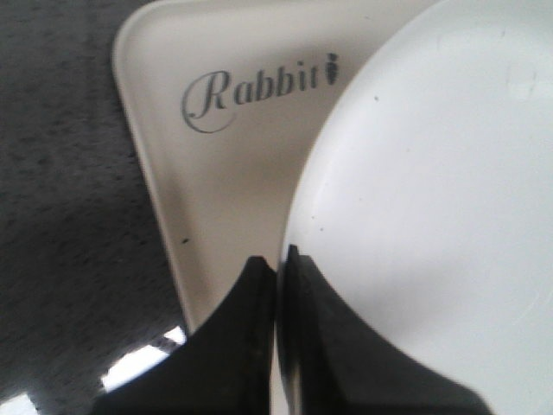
- Less than 0.2 m between the lens and pixel (336, 157)?
= Yes.
- If I drew a straight line from pixel (463, 280) to pixel (259, 220), how long would it be in meters? Round it. Just the number.
= 0.10
- What depth does the camera see pixel (537, 239) at in meters? Round it. Just the number.
= 0.17
- Judge whether pixel (259, 220) lies more than 0.4 m away from the camera.
= No.
- Compare the depth of pixel (463, 280) and pixel (49, 40); which is closer to the camera?
= pixel (463, 280)
- Where along the depth axis is pixel (57, 269), counting from the camera in meters? Round it. Just the number.
= 0.19
- Could you tell me how far apart pixel (57, 269) and pixel (49, 40) really are in meters? Round it. Just the number.
= 0.11
